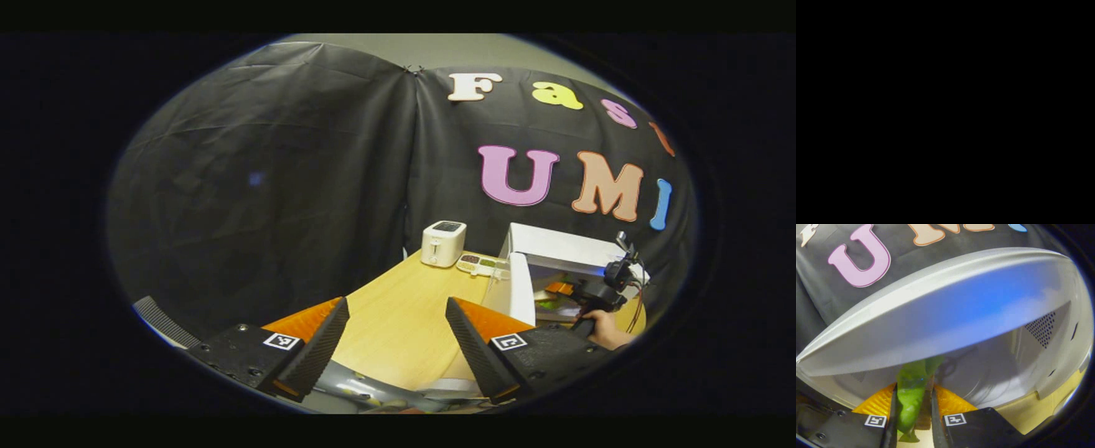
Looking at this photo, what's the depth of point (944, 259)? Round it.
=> 35 cm
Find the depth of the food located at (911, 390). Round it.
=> 10 cm
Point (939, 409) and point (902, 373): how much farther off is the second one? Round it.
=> 3 cm
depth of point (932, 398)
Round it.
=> 10 cm
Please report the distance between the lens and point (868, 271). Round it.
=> 34 cm
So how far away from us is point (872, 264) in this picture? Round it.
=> 32 cm
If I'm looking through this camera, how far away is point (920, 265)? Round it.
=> 36 cm
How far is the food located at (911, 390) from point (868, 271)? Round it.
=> 49 cm
